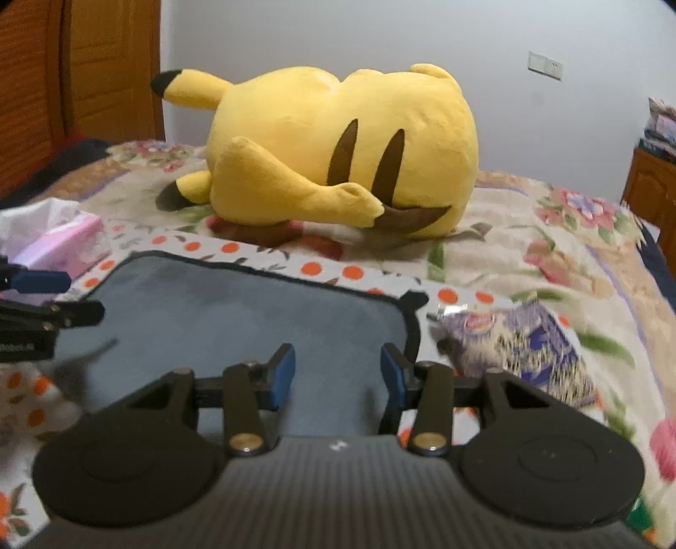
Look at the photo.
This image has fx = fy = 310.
- the spot at pixel <390, 23> z-depth: 102.0 centimeters
- larger camera distance the spot at pixel <428, 412> or the spot at pixel <280, 214>: The spot at pixel <280, 214>
- relative depth the spot at pixel <331, 20> wrt the spot at pixel <210, 230>: 65.2 centimeters
- range to the spot at pixel <545, 235>: 45.9 centimeters
- the spot at pixel <352, 123> depth (from camera): 34.6 centimeters
